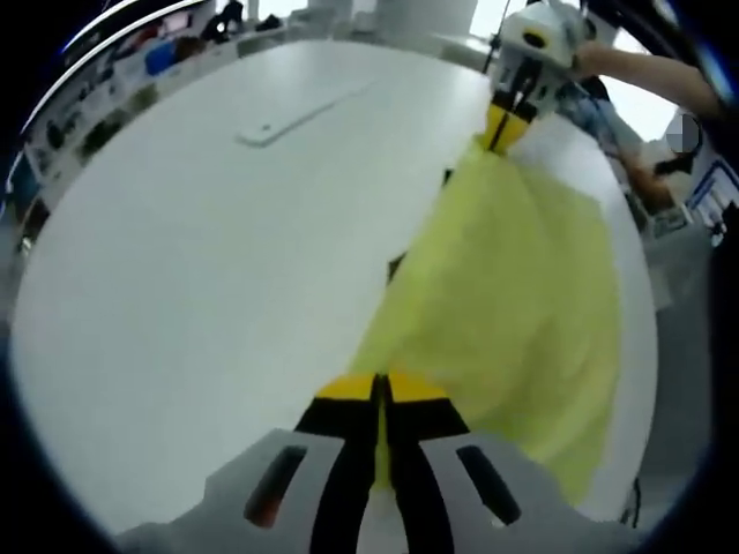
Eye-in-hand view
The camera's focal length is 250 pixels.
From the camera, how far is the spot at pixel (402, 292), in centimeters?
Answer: ~15.1 centimeters
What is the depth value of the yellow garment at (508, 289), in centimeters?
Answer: ~15.4 centimeters
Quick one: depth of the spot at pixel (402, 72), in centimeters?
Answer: ~40.7 centimeters
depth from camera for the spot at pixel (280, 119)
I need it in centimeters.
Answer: ~25.3 centimeters
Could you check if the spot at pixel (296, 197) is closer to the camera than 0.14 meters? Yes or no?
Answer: No
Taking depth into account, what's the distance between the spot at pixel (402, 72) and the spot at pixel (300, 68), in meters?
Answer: ~0.226 meters
